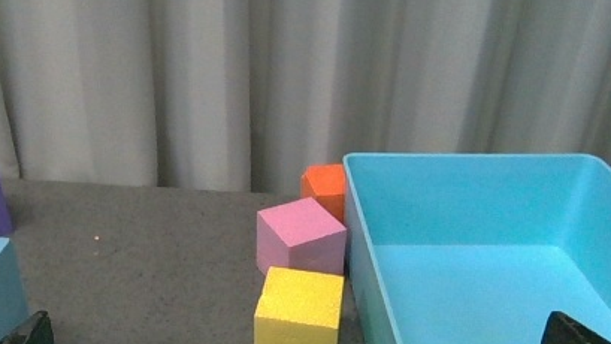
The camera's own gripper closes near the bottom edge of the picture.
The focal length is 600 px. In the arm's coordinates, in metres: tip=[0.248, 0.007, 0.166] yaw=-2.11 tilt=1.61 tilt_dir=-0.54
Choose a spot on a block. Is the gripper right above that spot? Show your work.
Block: at (298, 317)
Going straight down, the gripper lands: below the picture
Gap right in the picture ≈ 0.028 m
Gap up in the picture ≈ 0.253 m
Picture right, in the arm's axes = (cos(yaw), sin(yaw)) = (cos(-2.11), sin(-2.11)) = (-0.513, -0.858)
Picture up, in the arm's axes = (-sin(yaw), cos(yaw)) = (0.858, -0.513)
Move = gap right × picture right + gap up × picture up = 0.028 × (-0.513, -0.858) + 0.253 × (0.858, -0.513) = (0.203, -0.154) m
Target = tip + move = (0.248, 0.007) + (0.203, -0.154) = (0.451, -0.147) m
Length of the move = √(0.203² + (-0.154)²) = 0.255 m
Lined up (within 0.02 m)? 0.255 ≥ 0.02, so no
